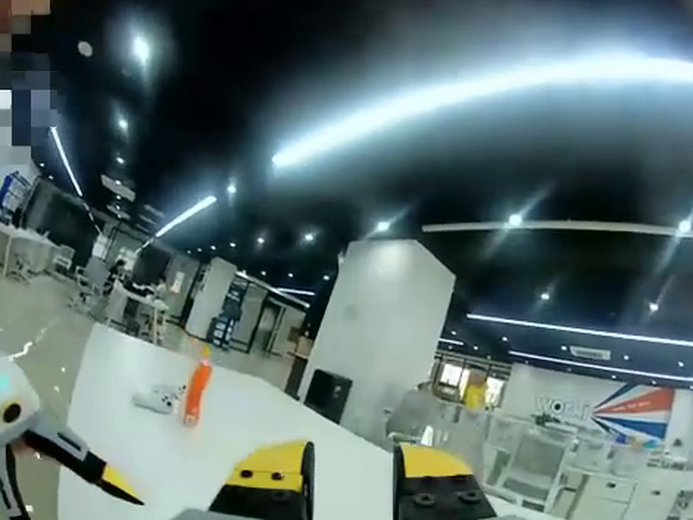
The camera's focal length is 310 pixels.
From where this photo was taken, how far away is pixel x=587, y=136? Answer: 1.63 m
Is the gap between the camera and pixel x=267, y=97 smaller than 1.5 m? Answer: no
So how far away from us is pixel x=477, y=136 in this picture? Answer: 2.17 m
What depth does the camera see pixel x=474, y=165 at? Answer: 2.44 m
